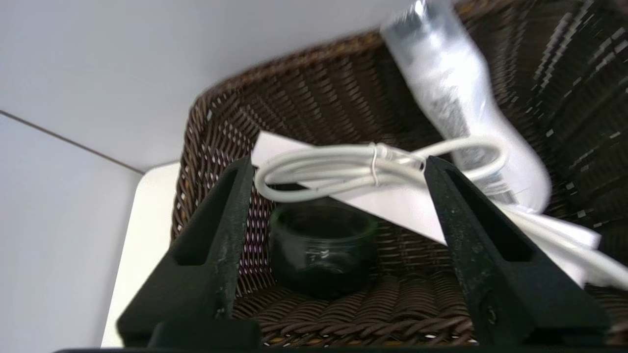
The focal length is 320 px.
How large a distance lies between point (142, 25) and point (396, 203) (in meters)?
0.21

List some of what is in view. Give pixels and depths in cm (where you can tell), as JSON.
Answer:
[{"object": "white charger block", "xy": [411, 206], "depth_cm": 19.3}, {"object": "dark glass jar", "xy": [321, 250]}, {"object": "bundled white cable", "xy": [343, 168]}]

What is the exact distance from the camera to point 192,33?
0.23 meters

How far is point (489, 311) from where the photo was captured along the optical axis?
0.08 m

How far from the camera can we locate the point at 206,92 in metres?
0.27

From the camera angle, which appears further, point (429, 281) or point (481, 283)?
point (429, 281)

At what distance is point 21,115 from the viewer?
312 mm

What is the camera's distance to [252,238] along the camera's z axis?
0.844 feet

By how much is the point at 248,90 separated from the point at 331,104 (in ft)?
0.23

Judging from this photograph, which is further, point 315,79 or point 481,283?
point 315,79

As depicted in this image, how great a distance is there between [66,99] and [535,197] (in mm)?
384

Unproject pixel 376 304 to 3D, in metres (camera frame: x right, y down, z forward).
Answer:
(0.040, 0.080, 0.194)

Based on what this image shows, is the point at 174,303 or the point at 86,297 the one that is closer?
the point at 174,303

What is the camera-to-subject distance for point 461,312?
0.15 metres

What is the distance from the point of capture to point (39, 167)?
1.090 feet

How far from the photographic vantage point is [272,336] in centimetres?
17.6

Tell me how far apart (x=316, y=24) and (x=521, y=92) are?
17.0 cm

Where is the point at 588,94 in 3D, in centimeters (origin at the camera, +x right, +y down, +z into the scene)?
(19.1, -5.5, 21.5)
